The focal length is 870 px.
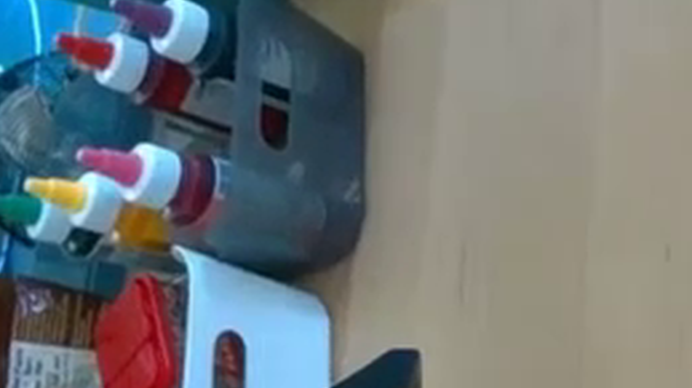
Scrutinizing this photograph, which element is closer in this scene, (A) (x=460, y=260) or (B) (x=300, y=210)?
(A) (x=460, y=260)

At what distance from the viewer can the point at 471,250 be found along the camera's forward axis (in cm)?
37.4

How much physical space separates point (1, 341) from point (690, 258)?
0.316m

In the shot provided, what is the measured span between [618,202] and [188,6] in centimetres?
22.0

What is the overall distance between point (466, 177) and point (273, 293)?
106 mm

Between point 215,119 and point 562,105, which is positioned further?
point 215,119

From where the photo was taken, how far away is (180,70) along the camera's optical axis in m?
0.464

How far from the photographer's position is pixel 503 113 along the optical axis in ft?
1.251

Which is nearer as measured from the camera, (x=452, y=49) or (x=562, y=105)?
(x=562, y=105)

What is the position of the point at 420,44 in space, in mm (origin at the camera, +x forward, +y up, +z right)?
(438, 75, 39)

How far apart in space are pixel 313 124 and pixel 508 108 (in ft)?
0.334

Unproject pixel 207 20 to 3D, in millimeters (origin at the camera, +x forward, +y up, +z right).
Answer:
(425, 80, -62)

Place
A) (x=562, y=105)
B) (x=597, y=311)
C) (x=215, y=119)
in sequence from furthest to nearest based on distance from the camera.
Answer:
(x=215, y=119) > (x=562, y=105) > (x=597, y=311)

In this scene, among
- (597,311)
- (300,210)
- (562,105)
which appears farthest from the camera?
(300,210)

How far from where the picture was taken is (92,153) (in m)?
0.420

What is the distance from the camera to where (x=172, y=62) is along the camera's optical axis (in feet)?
1.512

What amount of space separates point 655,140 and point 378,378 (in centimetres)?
24.9

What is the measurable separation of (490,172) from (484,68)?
5.3 centimetres

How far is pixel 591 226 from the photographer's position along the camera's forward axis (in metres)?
0.327

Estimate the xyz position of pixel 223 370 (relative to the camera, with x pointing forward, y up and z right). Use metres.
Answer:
(0.382, -0.076, -0.051)

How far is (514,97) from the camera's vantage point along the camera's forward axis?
1.240 feet

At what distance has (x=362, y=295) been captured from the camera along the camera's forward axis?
423mm

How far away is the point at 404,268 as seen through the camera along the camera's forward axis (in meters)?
0.405
